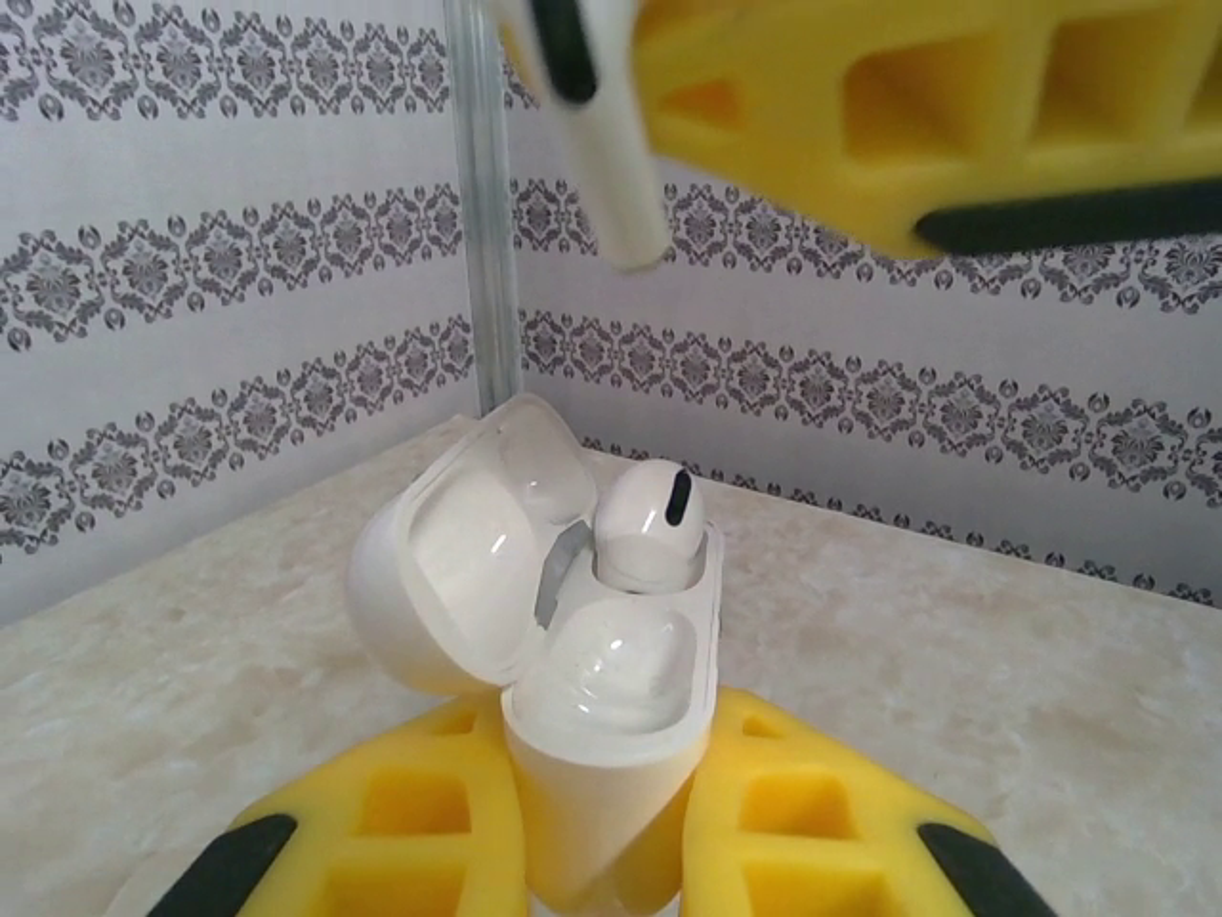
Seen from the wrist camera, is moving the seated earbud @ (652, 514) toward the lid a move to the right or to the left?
Left
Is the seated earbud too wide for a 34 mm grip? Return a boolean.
False
